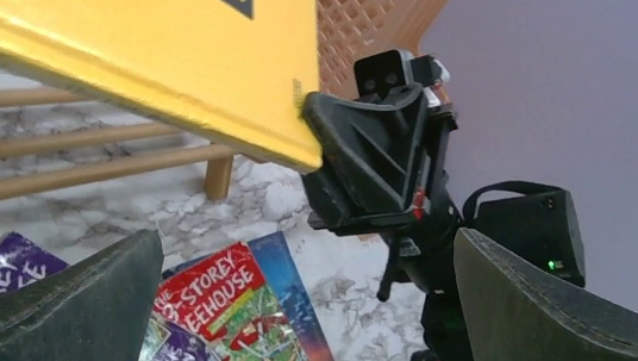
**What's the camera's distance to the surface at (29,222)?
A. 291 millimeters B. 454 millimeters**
B

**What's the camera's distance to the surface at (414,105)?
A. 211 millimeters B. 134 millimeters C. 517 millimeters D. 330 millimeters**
D

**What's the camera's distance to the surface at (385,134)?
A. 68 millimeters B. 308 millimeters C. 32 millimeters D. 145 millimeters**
B

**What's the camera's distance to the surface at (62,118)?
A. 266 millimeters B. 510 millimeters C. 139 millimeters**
B

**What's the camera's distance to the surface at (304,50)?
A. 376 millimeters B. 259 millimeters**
B

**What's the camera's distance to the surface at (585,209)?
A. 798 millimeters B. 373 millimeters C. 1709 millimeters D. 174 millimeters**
A

